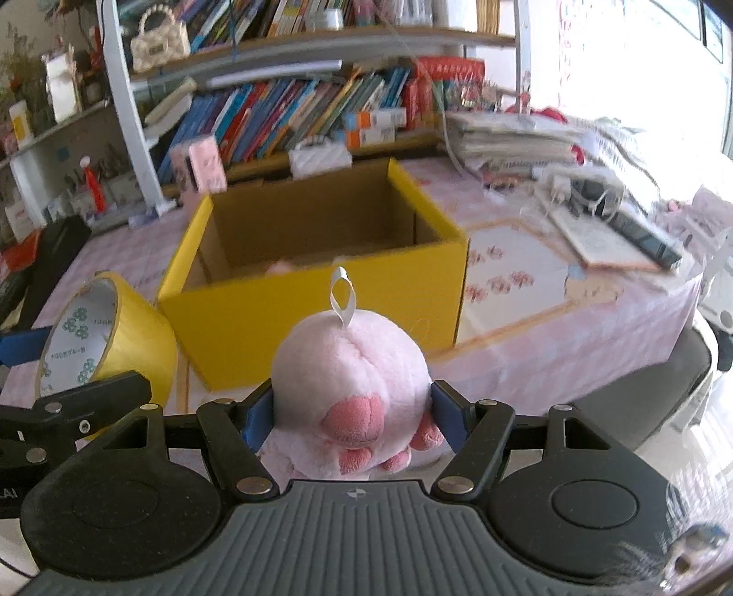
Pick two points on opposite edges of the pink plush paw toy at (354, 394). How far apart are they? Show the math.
Physical size ≈ 5.3 cm
Endpoints: (274, 403), (430, 386)
Apparent size = sqrt((430 - 274)^2 + (403 - 386)^2) = 157 px
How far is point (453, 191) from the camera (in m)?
0.595
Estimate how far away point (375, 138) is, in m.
0.737
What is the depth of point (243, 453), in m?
0.067
